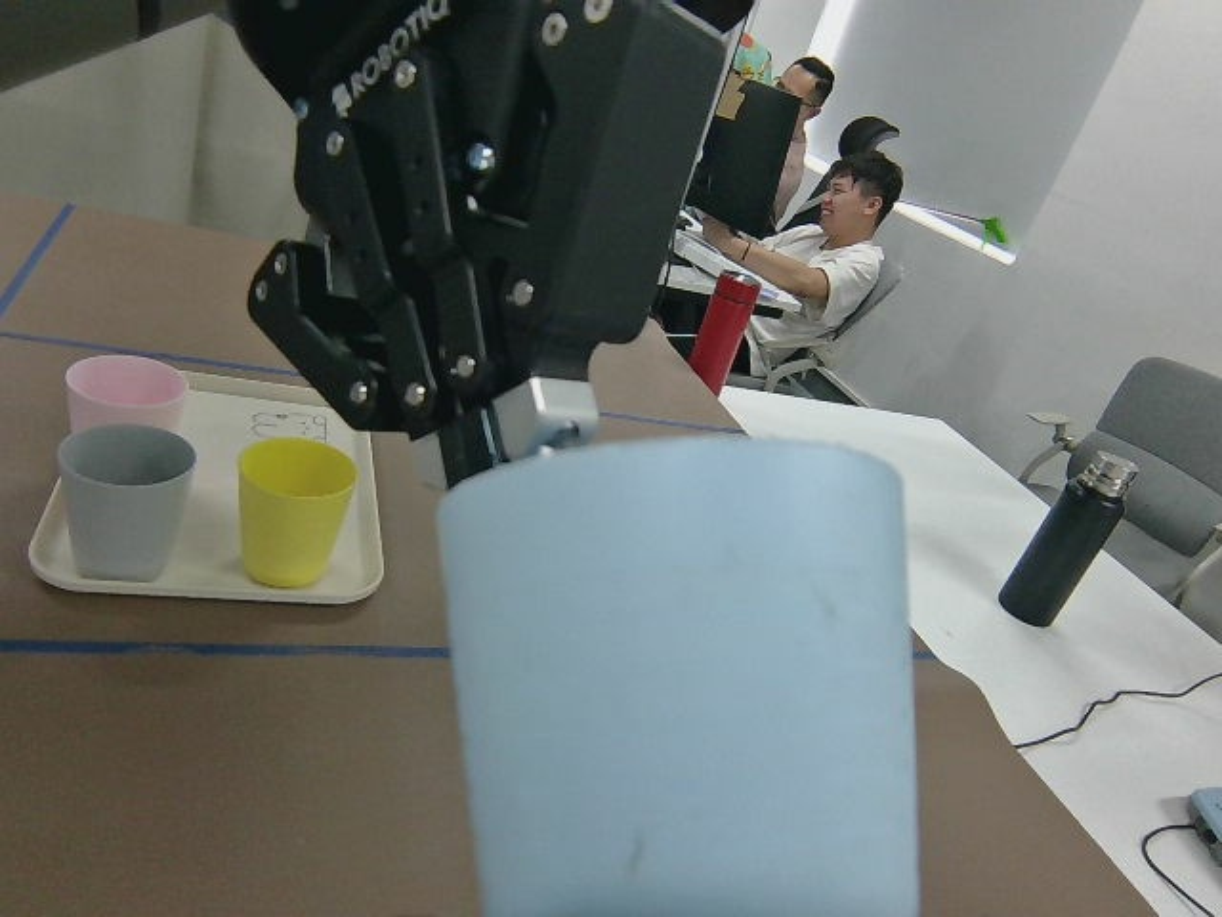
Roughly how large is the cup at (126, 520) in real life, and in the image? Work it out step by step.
True size ~ 9.9 cm
Endpoints: (126, 425), (126, 579)
Size in pixels = 579 - 425 = 154 px
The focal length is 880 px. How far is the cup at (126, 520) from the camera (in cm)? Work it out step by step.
Distance = focal length * true size / size in pixels = 880 * 9.9 / 154 = 56.6 cm
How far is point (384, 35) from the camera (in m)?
0.19
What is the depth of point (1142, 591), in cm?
129.4
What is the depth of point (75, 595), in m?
0.55
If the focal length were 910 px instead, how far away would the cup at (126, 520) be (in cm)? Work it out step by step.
Distance = focal length * true size / size in pixels = 910 * 9.9 / 154 = 58.5 cm
